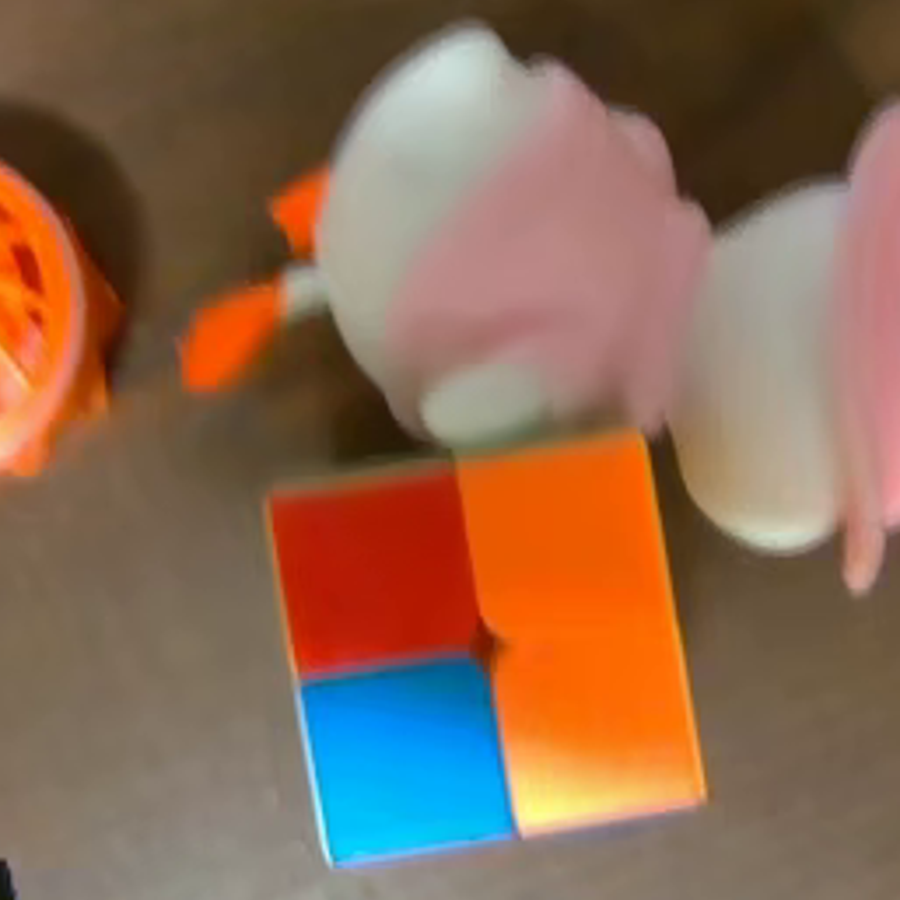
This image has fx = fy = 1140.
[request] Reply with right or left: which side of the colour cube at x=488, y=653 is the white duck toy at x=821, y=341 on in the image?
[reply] Right
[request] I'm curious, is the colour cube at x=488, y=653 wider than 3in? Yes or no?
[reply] No
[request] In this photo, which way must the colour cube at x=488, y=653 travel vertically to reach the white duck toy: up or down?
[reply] Up
